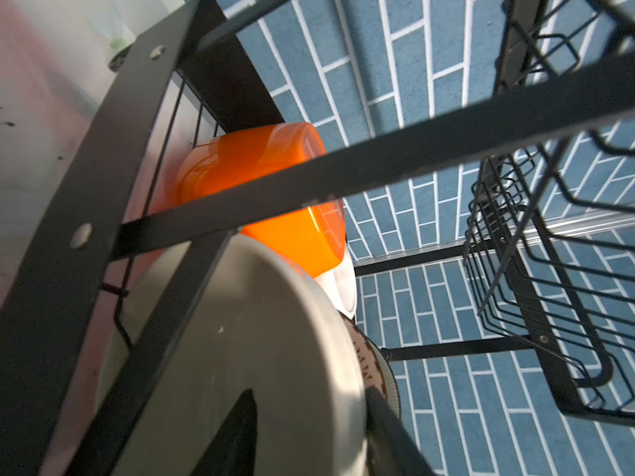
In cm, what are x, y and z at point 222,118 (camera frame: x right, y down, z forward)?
(-7.8, -9.1, 21.7)

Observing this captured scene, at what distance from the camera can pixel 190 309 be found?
69 millimetres

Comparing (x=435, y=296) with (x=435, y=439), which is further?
(x=435, y=296)

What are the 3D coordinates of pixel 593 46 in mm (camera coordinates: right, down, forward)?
(322, -210, 339)

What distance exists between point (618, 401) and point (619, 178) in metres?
0.36

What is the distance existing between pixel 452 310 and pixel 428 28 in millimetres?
517

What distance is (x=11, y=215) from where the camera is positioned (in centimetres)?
10.6

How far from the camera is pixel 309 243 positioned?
0.16 metres

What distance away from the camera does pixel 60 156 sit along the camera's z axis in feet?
0.42

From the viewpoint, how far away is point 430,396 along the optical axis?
55.7cm

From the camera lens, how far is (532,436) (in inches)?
18.69

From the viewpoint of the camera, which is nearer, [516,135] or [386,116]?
[516,135]

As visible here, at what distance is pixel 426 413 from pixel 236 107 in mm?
613

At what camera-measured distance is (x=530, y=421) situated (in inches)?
19.11

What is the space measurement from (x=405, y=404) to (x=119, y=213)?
640mm

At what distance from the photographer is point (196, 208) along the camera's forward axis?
7.5 centimetres

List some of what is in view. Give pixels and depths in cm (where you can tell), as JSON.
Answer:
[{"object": "orange bowl", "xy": [256, 154], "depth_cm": 16.3}, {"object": "cream bowl", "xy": [248, 329]}]

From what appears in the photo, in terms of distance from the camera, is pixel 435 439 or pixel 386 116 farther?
pixel 435 439
